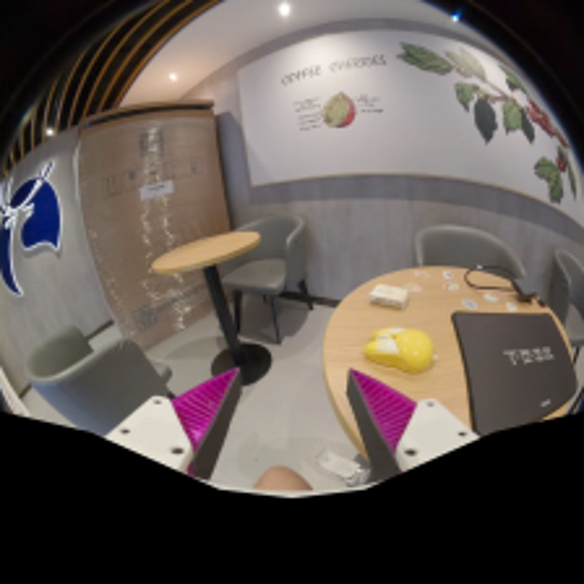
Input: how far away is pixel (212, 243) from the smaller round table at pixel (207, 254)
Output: roughly 209 mm
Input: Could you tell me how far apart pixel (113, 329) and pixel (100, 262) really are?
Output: Straight line: 1625 mm.
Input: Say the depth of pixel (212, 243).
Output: Pixel (212, 243) sits about 1076 mm away.
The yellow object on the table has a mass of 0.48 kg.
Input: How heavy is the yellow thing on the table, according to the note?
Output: 0.48 kg
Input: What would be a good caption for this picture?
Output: A two-fingered gripper faces round wooden tables and grey chairs in a room with a coffee cherry wall poster.
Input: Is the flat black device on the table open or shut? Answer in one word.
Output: Shut
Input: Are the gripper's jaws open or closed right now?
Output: The gripper is open, with a wide gap between its two fingers.
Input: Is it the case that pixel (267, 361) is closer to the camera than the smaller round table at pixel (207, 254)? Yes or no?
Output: No.
